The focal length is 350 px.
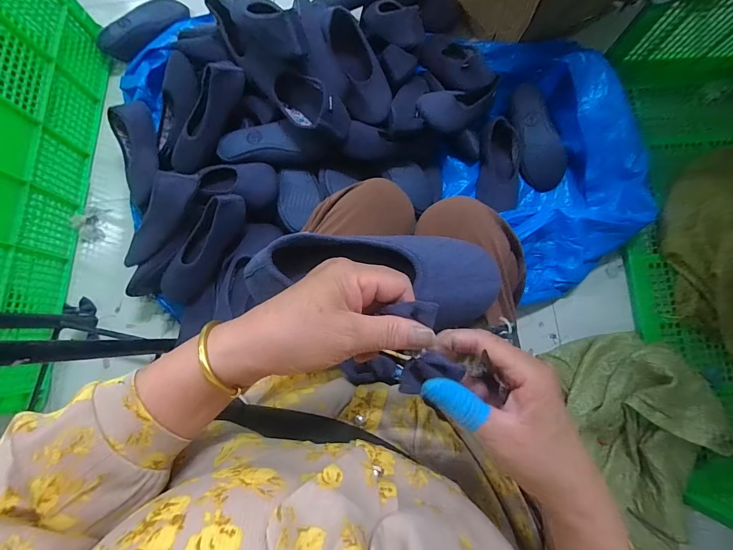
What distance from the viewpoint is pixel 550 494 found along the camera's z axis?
0.221 meters

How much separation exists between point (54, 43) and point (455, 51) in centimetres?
96.2

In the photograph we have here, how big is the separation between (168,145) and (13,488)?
83.3 centimetres

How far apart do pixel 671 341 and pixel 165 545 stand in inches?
41.67

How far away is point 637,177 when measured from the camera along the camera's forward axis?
82.1cm

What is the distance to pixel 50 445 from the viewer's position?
203 mm

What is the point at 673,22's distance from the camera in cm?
79.2

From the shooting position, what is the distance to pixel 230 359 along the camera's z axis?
213 mm

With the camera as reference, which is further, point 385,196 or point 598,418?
point 598,418

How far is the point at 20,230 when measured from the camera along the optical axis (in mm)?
784

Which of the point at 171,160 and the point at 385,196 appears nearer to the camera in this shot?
the point at 385,196

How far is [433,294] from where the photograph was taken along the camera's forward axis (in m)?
0.344

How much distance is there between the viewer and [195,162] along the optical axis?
0.797m

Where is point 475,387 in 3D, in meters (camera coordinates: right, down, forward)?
(0.078, 0.081, 0.256)

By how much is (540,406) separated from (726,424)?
83.5 cm

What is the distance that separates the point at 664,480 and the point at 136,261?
3.979 feet

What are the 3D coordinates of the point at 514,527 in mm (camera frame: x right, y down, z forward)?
(126, 215, 303)

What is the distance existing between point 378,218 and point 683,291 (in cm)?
81.5

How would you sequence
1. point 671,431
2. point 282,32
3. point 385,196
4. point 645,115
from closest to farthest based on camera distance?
point 385,196
point 282,32
point 671,431
point 645,115

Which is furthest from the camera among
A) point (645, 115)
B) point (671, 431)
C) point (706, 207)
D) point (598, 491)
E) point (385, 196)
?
point (645, 115)

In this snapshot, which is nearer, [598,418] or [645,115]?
[598,418]

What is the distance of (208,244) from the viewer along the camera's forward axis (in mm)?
740

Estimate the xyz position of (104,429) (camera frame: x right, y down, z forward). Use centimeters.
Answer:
(-15.6, 9.2, 21.1)
